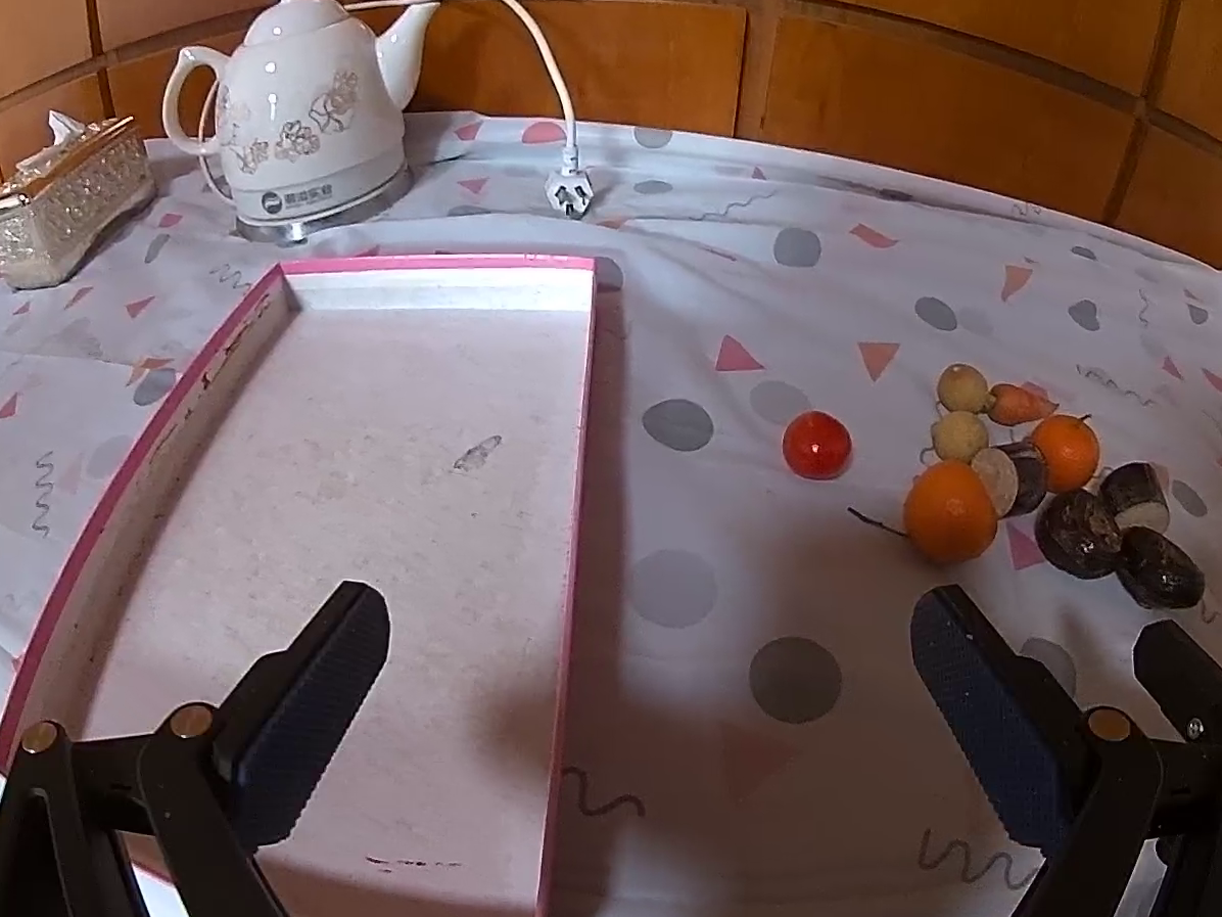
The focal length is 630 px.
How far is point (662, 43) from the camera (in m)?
0.46
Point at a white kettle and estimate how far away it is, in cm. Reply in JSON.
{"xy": [310, 96], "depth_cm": 34.1}
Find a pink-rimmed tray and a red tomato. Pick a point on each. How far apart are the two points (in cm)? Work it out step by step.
Pink-rimmed tray: pixel (384, 419), depth ≈ 25.6 cm
Red tomato: pixel (815, 443), depth ≈ 24.2 cm
Difference in the image plane ≈ 18.1 cm
Depth difference = 25.6 - 24.2 = 1.4 cm
Total distance = √(difference in the image plane² + depth difference²) = √(18.1² + 1.4²) = 18.2 cm
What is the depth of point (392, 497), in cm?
22.5
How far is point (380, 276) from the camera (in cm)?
31.0
